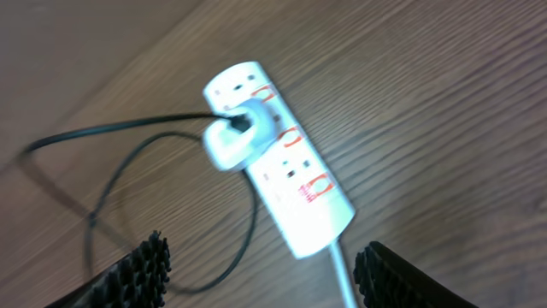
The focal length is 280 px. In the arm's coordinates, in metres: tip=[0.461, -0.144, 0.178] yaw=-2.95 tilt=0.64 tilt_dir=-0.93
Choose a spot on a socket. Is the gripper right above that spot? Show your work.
Socket: pixel (306, 202)
Going straight down, the gripper lands at: (327, 216)
Offset right in the picture ≈ -0.020 m
Offset up in the picture ≈ 0.012 m
Picture right, in the arm's axes = (cos(yaw), sin(yaw)) = (cos(-2.95), sin(-2.95)) = (-0.982, -0.190)
Picture up, in the arm's axes = (-sin(yaw), cos(yaw)) = (0.190, -0.982)
Move = offset right × picture right + offset up × picture up = -0.020 × (-0.982, -0.190) + 0.012 × (0.190, -0.982) = (0.022, -0.008) m
Target = tip + move = (0.461, -0.144) + (0.022, -0.008) = (0.483, -0.152) m
Distance to move = √(0.022² + (-0.008)²) = 0.023 m
Lined up (within 0.02 m)? 0.023 ≥ 0.02, so no
